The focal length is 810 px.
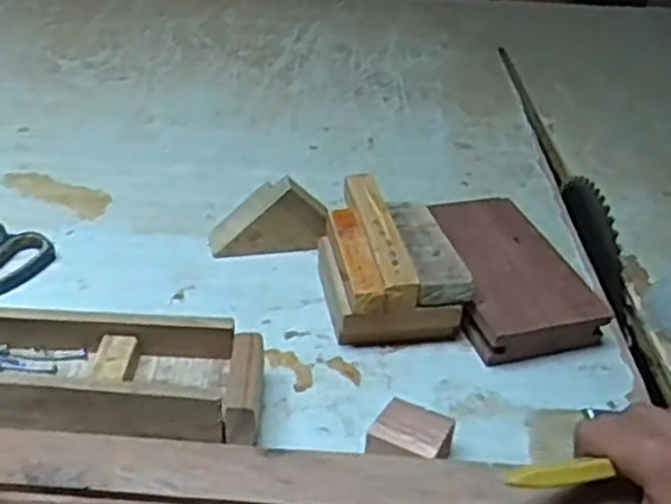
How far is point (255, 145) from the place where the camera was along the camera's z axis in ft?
2.71

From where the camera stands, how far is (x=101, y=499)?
402 mm

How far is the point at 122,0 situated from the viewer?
1.14 metres

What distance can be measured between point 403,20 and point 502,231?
0.61m

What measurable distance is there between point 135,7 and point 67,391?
2.554 ft

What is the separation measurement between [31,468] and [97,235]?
0.30 m

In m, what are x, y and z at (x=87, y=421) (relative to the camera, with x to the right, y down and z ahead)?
(-0.147, 0.100, 0.477)

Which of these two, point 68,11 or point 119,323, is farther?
point 68,11

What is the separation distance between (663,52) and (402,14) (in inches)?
14.56

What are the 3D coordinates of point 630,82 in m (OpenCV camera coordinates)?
(0.375, -0.216, 1.040)

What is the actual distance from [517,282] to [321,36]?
603 mm

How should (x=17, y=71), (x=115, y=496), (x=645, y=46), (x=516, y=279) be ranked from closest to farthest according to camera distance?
(x=115, y=496)
(x=516, y=279)
(x=17, y=71)
(x=645, y=46)

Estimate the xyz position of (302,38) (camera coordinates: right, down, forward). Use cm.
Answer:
(-4.5, -28.6, 107.9)

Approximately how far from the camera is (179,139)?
0.82 meters

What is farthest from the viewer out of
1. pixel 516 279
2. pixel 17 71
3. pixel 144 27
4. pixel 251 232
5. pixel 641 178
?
pixel 144 27

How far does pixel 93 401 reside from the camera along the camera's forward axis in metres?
0.47

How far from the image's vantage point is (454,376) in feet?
1.84

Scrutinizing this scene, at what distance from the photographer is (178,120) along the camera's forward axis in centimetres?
84.7

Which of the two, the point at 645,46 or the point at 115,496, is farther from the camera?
the point at 645,46

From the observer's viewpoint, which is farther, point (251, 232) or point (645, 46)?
point (645, 46)

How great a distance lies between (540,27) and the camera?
116.6 centimetres

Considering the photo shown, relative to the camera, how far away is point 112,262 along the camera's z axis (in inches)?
25.60

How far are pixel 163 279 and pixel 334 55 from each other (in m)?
0.51
